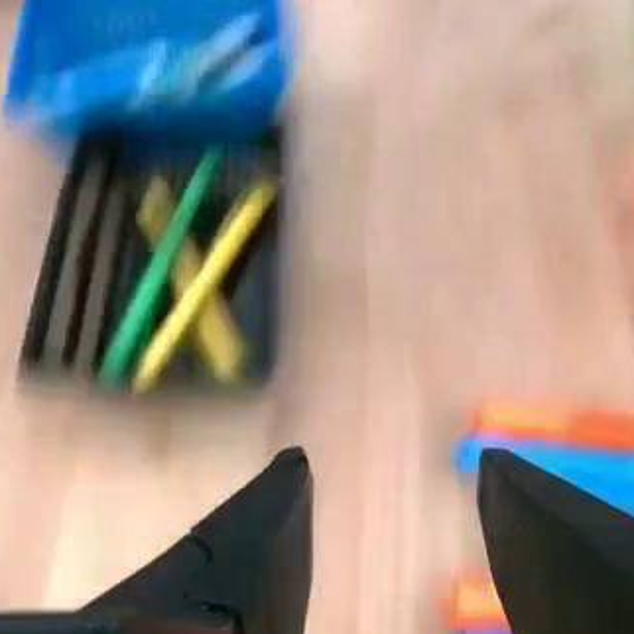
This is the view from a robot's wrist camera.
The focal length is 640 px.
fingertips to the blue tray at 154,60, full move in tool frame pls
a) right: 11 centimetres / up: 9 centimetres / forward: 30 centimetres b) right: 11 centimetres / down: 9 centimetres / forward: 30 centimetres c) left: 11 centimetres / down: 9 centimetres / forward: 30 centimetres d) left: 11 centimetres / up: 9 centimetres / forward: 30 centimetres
d)

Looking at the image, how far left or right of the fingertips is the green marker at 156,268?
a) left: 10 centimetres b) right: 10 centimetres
a)

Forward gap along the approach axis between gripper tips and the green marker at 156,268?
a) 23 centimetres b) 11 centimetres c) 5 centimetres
a)

